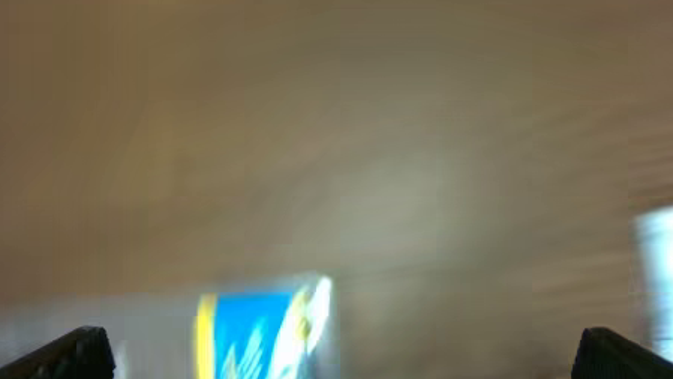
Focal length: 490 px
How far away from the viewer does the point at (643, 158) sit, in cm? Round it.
38 cm.
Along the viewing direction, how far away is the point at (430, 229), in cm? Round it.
Maybe 38 cm.
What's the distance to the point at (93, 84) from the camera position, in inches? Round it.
17 in or so.
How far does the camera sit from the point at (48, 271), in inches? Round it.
It's about 16 in away.
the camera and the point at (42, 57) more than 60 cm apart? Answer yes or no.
No.
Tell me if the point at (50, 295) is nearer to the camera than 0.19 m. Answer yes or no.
No.
